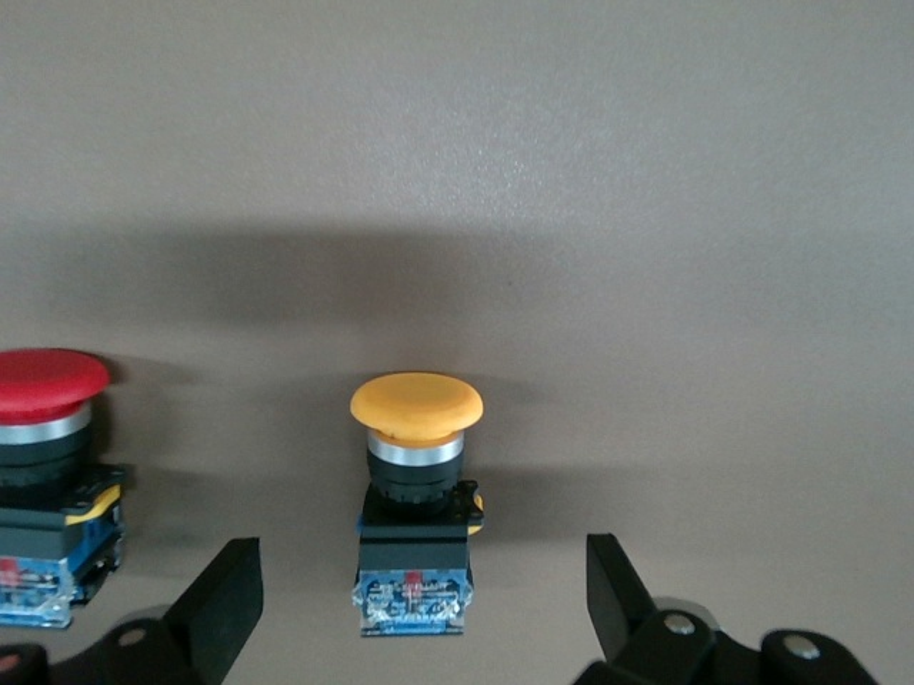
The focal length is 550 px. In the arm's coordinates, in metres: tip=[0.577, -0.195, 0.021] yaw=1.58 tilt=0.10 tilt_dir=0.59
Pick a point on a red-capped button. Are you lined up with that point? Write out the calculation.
Red-capped button: pixel (43, 455)
Spot straight below the gripper: (424, 539)
Error right in the image ~ -0.108 m
Error up in the image ~ 0.030 m
Image right, in the arm's axes = (cos(yaw), sin(yaw)) = (cos(1.58), sin(1.58)) = (-0.009, 1.000)
Image up, in the arm's axes = (-sin(yaw), cos(yaw)) = (-1.000, -0.009)
Move = error right * image right + error up * image up = -0.108 * (-0.009, 1.000) + 0.030 * (-1.000, -0.009) = (-0.029, -0.108) m
Target = tip + move = (0.577, -0.195) + (-0.029, -0.108) = (0.548, -0.303) m
Length of the move = sqrt((-0.029)**2 + (-0.108)**2) = 0.112 m
Lined up (within 0.02 m)? 0.112 >= 0.02, so no
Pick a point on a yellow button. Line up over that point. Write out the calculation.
Yellow button: pixel (417, 493)
Spot straight below the gripper: (424, 539)
Error right in the image ~ -0.001 m
Error up in the image ~ 0.014 m
Image right, in the arm's axes = (cos(yaw), sin(yaw)) = (cos(1.58), sin(1.58)) = (-0.009, 1.000)
Image up, in the arm's axes = (-sin(yaw), cos(yaw)) = (-1.000, -0.009)
Move = error right * image right + error up * image up = -0.001 * (-0.009, 1.000) + 0.014 * (-1.000, -0.009) = (-0.014, -0.001) m
Target = tip + move = (0.577, -0.195) + (-0.014, -0.001) = (0.563, -0.196) m
Length of the move = sqrt((-0.014)**2 + (-0.001)**2) = 0.014 m
Lined up before moving (within 0.02 m)? 0.014 < 0.02, so yes
